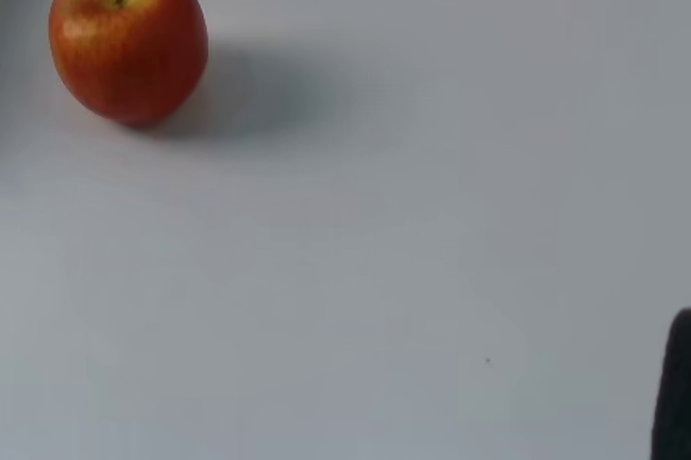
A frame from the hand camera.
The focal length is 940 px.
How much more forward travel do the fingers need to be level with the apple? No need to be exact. 32 centimeters
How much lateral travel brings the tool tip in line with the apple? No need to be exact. 6 centimeters to the left
